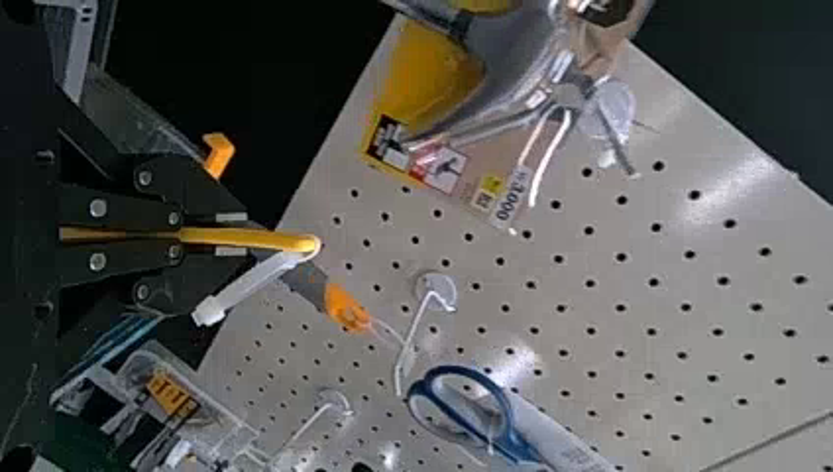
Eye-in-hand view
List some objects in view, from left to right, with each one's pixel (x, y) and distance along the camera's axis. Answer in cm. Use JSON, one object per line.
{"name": "clear plastic package", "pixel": [215, 433], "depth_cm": 34.7}
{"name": "metal pegboard hook", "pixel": [333, 400], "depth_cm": 42.4}
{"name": "metal pegboard hook", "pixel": [435, 292], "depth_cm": 33.4}
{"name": "blue scissors", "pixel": [470, 425], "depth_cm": 26.3}
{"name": "clear plastic package", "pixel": [492, 166], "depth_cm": 20.7}
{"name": "metal pegboard hook", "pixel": [608, 118], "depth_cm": 25.0}
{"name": "white pegboard", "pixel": [674, 317], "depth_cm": 29.5}

